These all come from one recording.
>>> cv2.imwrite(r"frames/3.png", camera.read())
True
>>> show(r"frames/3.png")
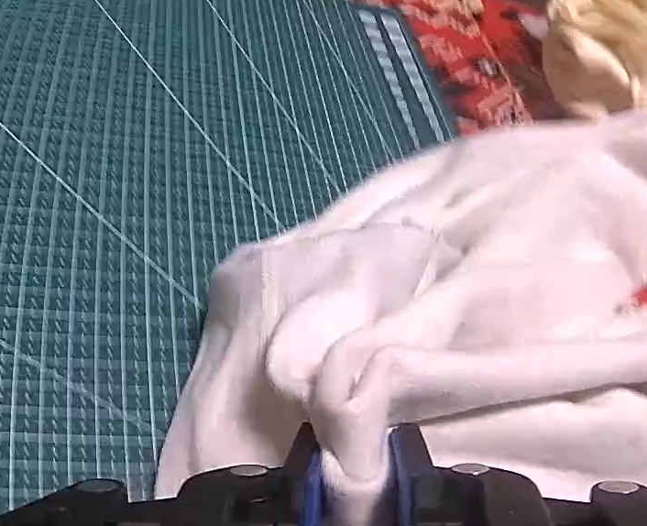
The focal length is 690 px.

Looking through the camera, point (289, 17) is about 43.5 cm away.
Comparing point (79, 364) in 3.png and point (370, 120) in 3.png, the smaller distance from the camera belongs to point (79, 364) in 3.png.
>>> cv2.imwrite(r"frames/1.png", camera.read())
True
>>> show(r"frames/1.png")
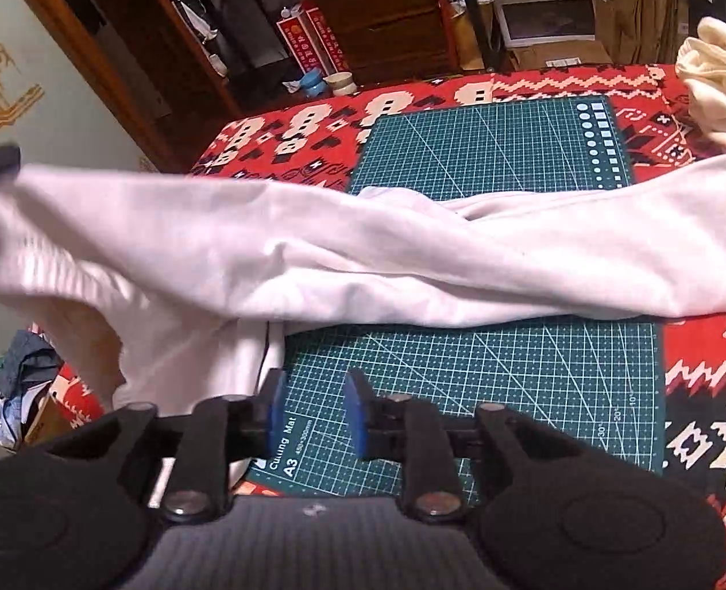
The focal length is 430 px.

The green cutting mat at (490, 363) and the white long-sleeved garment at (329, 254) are 14.0 cm apart.
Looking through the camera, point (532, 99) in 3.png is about 47.9 cm away.
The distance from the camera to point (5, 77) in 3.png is 31.0 cm.
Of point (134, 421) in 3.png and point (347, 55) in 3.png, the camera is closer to point (134, 421) in 3.png.
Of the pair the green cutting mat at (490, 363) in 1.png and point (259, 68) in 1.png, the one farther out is point (259, 68) in 1.png.
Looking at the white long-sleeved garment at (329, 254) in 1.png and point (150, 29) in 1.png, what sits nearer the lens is the white long-sleeved garment at (329, 254) in 1.png.
